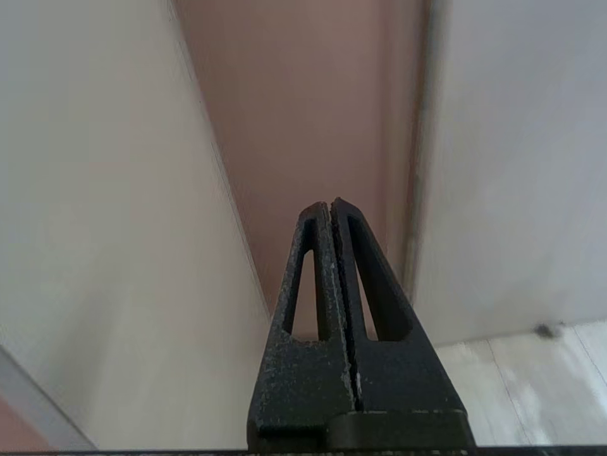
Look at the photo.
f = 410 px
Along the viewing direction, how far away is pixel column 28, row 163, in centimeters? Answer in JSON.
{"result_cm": 17.1}
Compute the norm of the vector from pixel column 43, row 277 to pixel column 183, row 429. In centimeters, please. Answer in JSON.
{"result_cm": 18.4}
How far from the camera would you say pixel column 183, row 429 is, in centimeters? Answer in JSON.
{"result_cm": 30.2}
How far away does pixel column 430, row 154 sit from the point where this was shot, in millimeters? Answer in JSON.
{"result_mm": 594}
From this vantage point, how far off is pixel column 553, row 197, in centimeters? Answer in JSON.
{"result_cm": 66.3}
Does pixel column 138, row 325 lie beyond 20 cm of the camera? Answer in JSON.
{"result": true}
